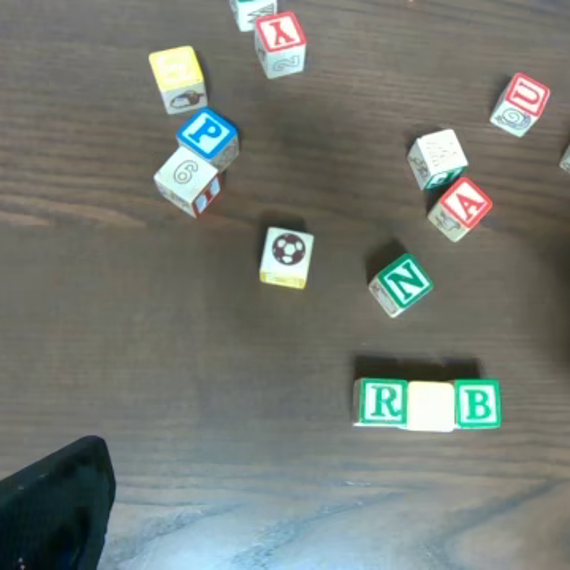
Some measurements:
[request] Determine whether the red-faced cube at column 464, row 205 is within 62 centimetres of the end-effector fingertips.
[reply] Yes
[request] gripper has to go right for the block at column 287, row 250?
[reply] No
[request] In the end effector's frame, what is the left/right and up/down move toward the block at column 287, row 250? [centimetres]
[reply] 4.4 centimetres left, then 5.2 centimetres down
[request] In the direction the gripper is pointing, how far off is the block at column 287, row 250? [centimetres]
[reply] Approximately 23.4 centimetres
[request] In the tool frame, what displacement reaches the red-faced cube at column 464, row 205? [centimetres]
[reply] 7.5 centimetres right, then 3.5 centimetres down, then 27.5 centimetres forward
